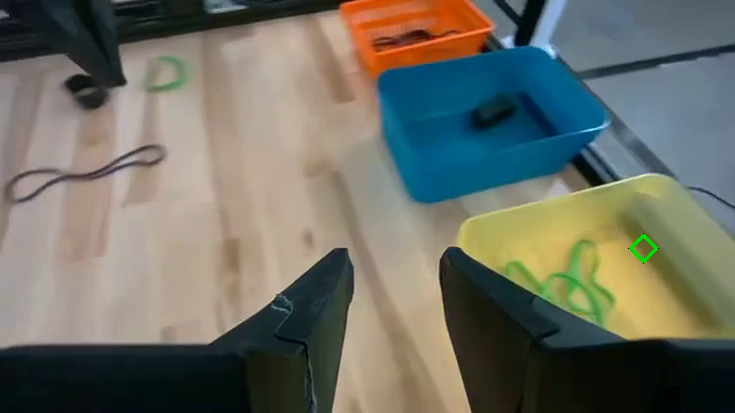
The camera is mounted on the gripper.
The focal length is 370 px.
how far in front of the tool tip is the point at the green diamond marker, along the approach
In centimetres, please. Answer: 18.6
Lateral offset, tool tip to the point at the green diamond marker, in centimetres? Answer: right 22.7
